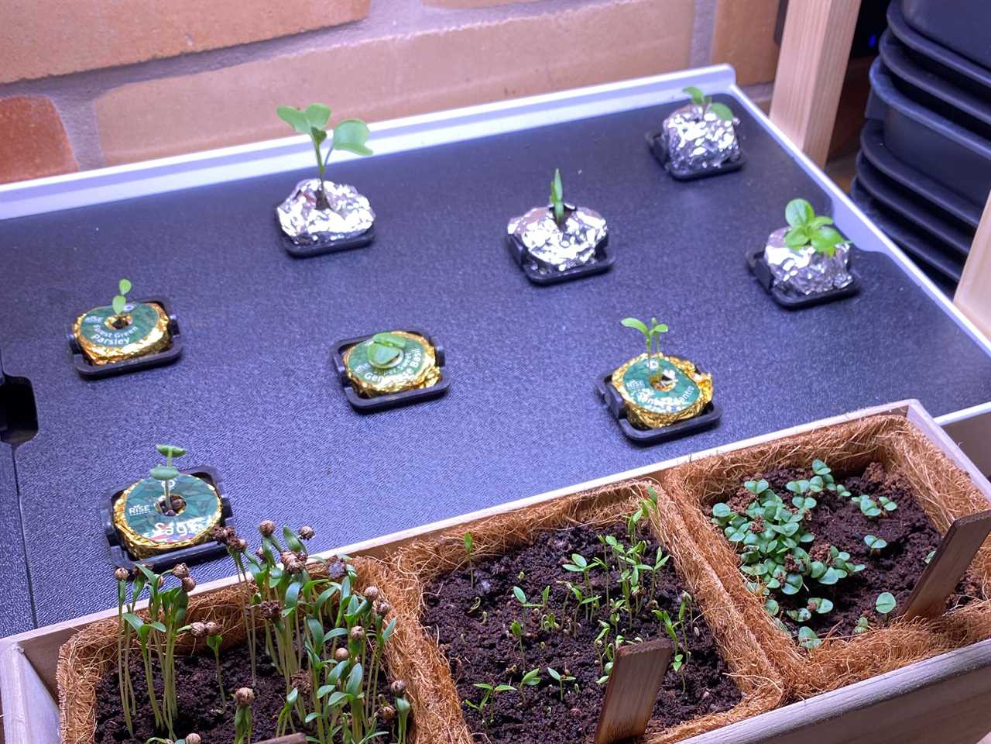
I need the width of the black plastic pod holder near (179, 552). (in inches) Just the number.
Answer:
2.0
Roughly how long would you say the aluminum foil wrapped pod near (324, 220) is? (in inches) Just the number.
Answer:
1.9
The black nursery tray near (653, 434) less wide than 3 inches? (Y/N)
Answer:
Y
How distant is the black plastic pod holder near (179, 552) from the black nursery tray near (653, 434)? (in inches) Just the number.
Answer:
8.2
